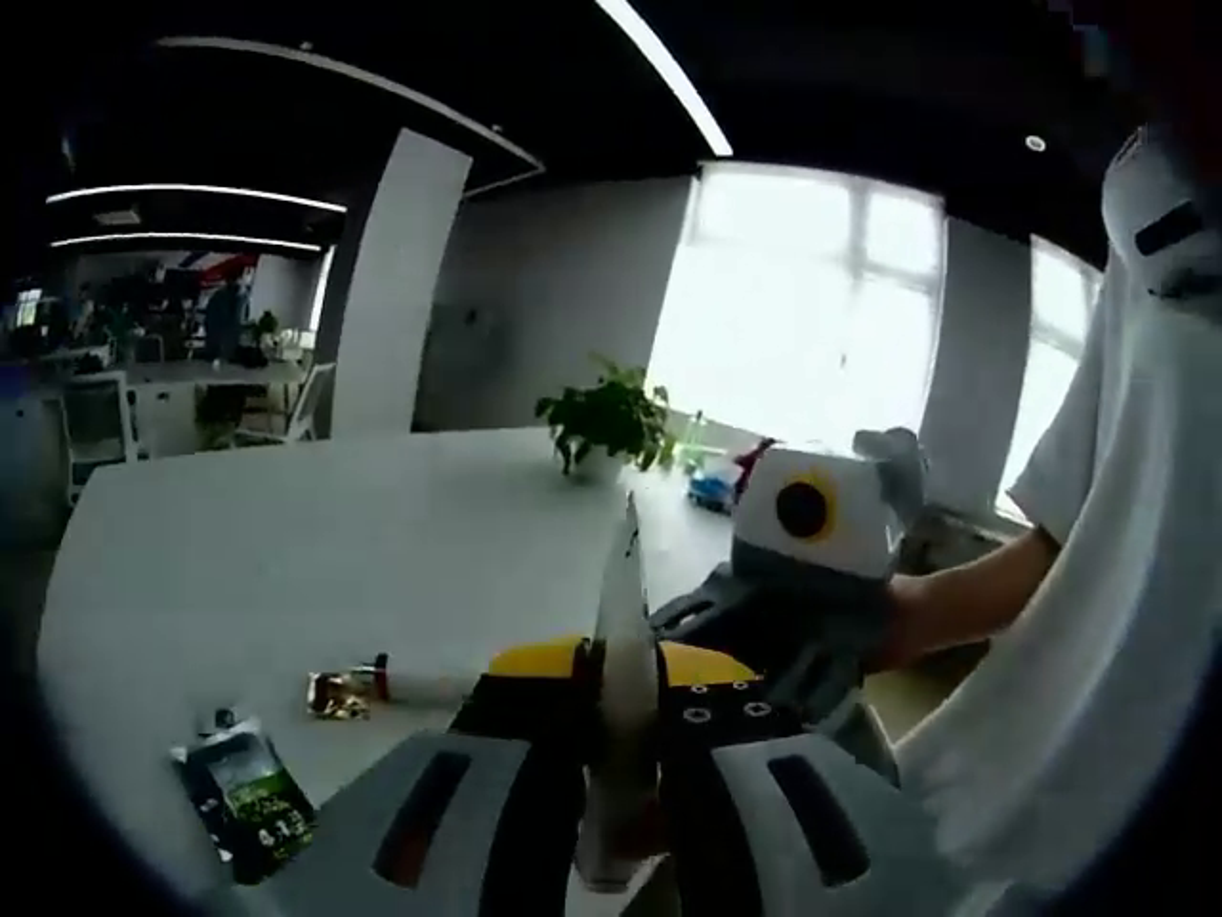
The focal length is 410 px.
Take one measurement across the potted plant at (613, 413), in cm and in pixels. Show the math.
Physical span: about 35.3 cm
Endpoints: (549, 424), (667, 404)
Span in pixels = sqrt((667 - 549)^2 + (424 - 404)^2) = 120 px
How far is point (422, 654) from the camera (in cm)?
37.9
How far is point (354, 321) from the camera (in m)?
2.226
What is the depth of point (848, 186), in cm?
187.6
